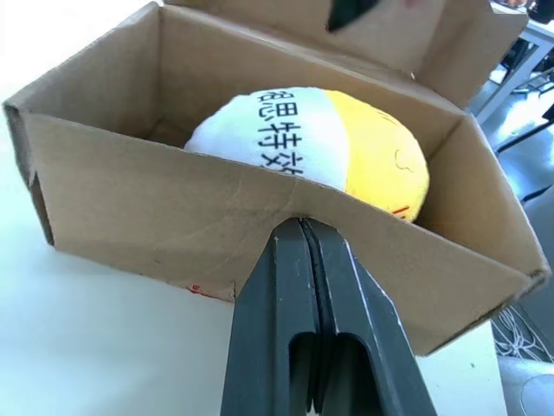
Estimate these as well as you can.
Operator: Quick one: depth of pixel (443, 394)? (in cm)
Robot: about 13.2 cm
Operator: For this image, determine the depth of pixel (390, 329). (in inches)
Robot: about 2.4 in
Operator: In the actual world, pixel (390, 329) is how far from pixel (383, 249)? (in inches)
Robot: about 2.1 in
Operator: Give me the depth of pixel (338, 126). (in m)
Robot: about 0.123 m
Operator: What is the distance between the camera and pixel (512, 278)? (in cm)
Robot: about 11.1 cm
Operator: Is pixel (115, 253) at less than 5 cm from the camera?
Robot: no
